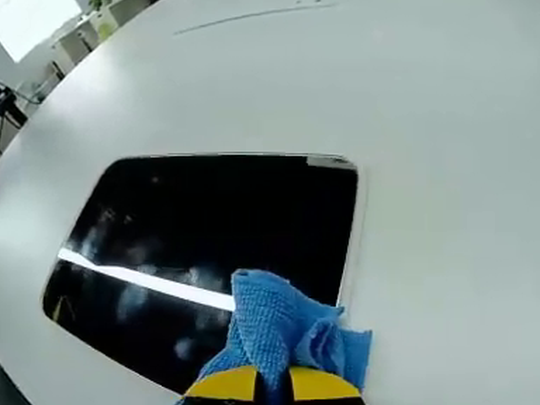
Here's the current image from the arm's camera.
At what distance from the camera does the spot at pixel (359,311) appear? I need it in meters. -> Roughly 0.131 m from the viewpoint.
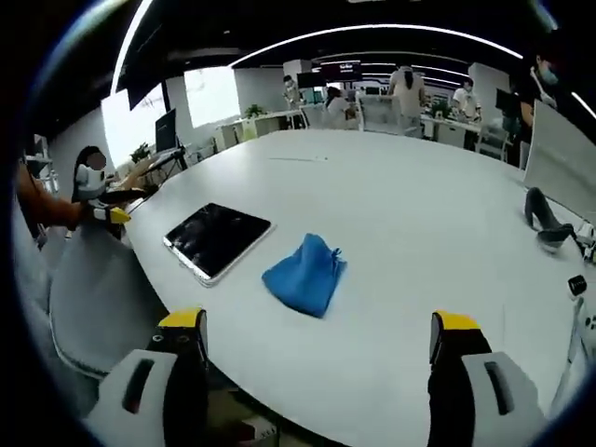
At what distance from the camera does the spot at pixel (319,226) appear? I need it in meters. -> Roughly 0.334 m from the viewpoint.
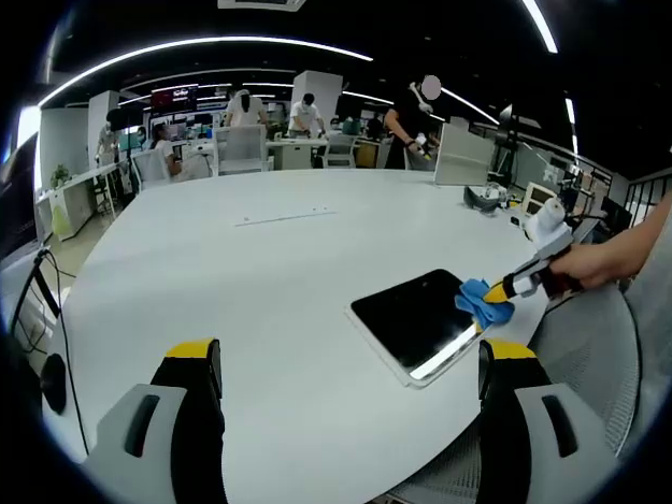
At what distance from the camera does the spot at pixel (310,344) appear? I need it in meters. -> Roughly 0.278 m from the viewpoint.
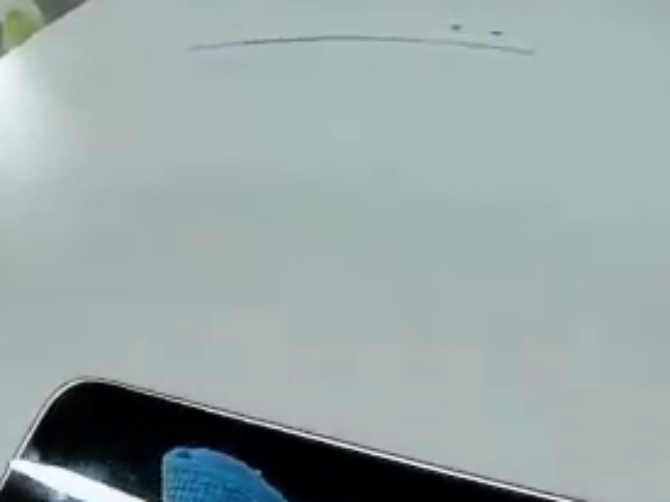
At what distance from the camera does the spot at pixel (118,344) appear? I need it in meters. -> Roughly 0.187 m from the viewpoint.
